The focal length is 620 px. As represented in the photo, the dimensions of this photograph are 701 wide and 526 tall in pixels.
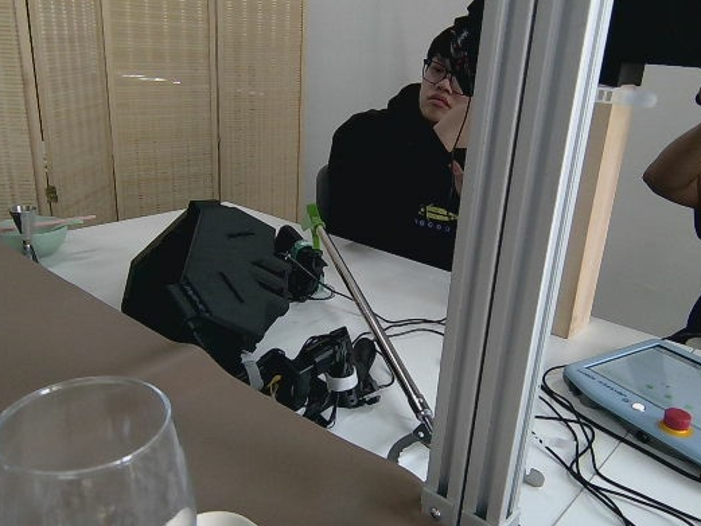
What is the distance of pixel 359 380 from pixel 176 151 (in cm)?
171.0

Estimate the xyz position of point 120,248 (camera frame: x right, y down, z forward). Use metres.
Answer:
(-0.480, -0.031, 1.304)

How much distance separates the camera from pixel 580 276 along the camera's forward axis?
977 mm

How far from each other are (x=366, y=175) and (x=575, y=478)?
2.958ft

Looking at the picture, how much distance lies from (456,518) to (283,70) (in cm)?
223.5

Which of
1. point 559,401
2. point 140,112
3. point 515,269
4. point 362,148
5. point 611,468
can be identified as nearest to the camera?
point 515,269

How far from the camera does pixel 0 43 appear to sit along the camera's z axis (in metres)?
1.587

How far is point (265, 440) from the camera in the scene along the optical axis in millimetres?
545

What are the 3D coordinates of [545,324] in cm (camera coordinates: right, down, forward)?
(12.1, 3.9, 38.6)

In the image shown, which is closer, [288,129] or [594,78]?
[594,78]

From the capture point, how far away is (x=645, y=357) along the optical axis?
35.23 inches

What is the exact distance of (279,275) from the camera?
2.967 ft

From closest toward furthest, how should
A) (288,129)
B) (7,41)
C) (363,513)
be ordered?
(363,513)
(7,41)
(288,129)

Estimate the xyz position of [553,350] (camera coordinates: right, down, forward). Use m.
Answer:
(0.318, 0.137, 0.970)

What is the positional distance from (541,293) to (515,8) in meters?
0.160

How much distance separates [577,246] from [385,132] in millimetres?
578

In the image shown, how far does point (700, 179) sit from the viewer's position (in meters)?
1.367

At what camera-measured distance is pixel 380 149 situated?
140.9 cm

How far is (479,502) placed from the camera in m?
0.430

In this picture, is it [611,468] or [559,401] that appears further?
[559,401]

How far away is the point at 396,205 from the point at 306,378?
78.2cm

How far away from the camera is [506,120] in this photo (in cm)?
35.5
